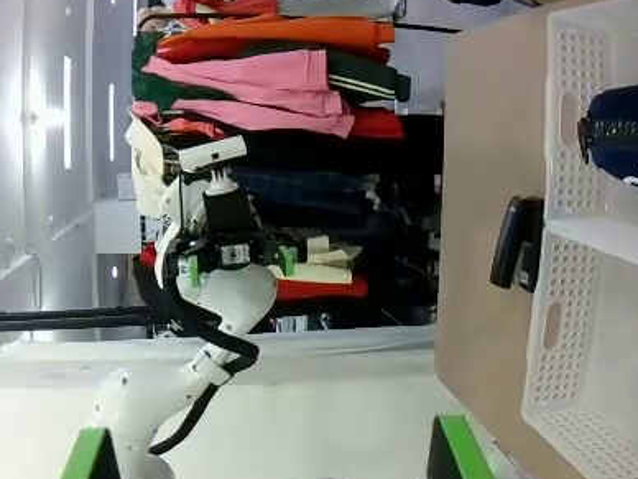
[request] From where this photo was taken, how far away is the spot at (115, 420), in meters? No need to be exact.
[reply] The depth is 0.78 meters.
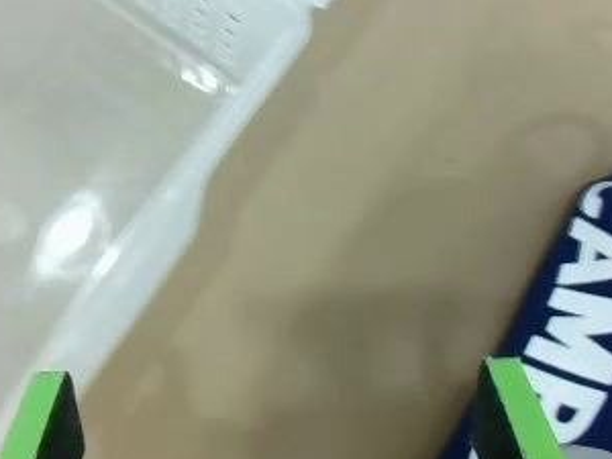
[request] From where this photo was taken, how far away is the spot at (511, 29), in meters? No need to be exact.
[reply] The depth is 0.29 meters.
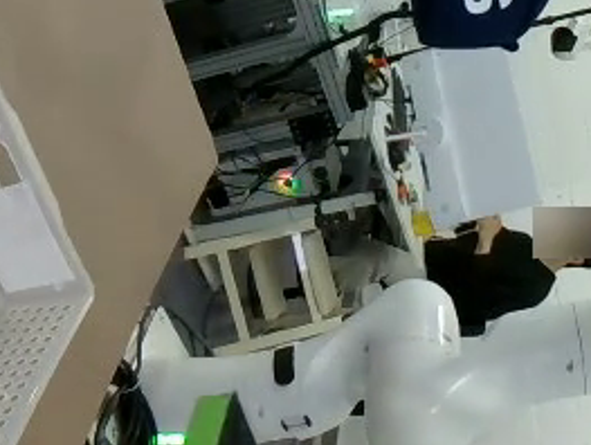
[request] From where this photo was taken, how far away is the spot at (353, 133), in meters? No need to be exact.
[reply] The depth is 2.82 meters.
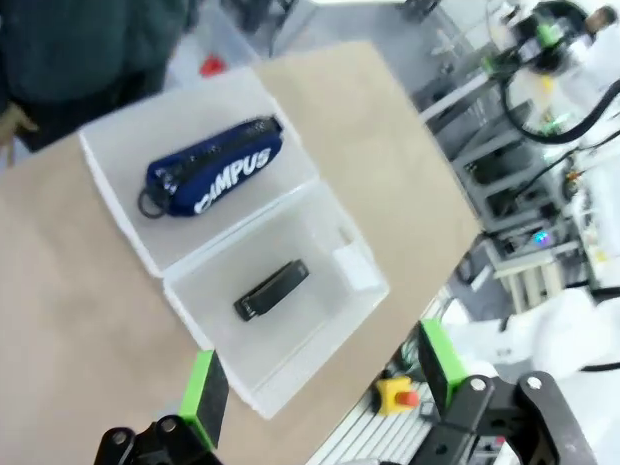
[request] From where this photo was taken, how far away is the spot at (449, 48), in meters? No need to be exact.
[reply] The depth is 3.09 meters.
